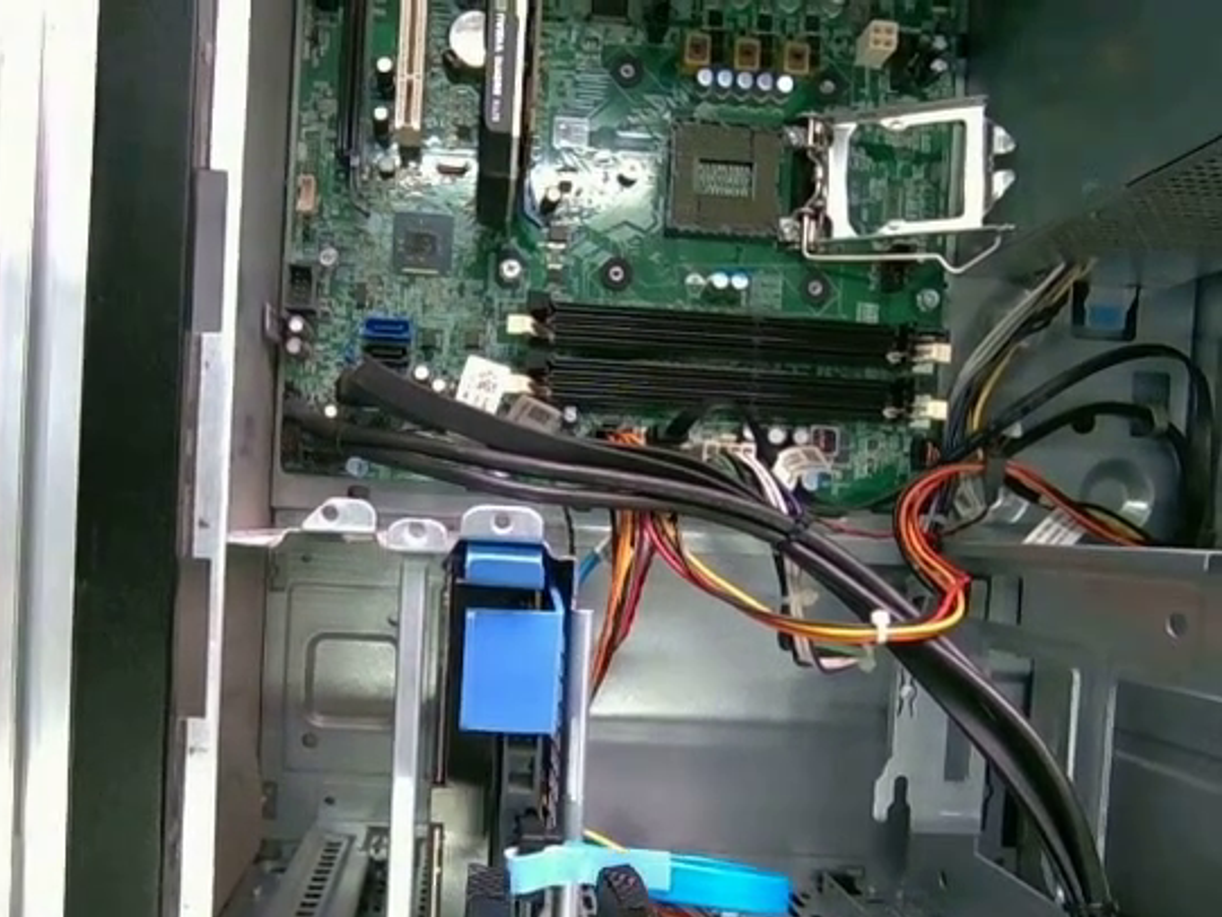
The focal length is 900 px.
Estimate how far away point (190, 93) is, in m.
0.166
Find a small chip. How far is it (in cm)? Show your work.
Pixel: (421, 236)
Edges: (423, 213), (423, 272)
Size in pixels = 272 - 213 = 59 px
True size ≈ 2.1 cm
Depth = focal length · true size / size in pixels = 900 · 2.1 / 59 = 32.0 cm
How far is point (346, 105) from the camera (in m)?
0.318
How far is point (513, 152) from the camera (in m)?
0.261
